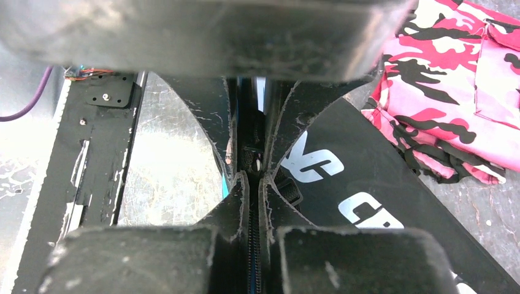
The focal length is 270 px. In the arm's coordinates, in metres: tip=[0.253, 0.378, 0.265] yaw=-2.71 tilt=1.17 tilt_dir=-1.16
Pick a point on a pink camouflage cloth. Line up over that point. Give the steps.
Pink camouflage cloth: pixel (443, 104)
Where the gripper would land: (248, 205)
Offset right in the image ≈ 0.285 m
Offset up in the image ≈ 0.145 m
Image right, in the arm's axes = (cos(yaw), sin(yaw)) = (cos(-2.71), sin(-2.71)) = (-0.908, -0.418)
Image up, in the arm's axes = (-sin(yaw), cos(yaw)) = (0.418, -0.908)
Move = offset right · image right + offset up · image up = 0.285 · (-0.908, -0.418) + 0.145 · (0.418, -0.908) = (-0.198, -0.251) m
Target = tip + move = (0.253, 0.378) + (-0.198, -0.251) = (0.055, 0.127) m
Length of the move = √((-0.198)² + (-0.251)²) = 0.320 m
Lined up before the move (within 0.02 m)? 0.320 ≥ 0.02, so no
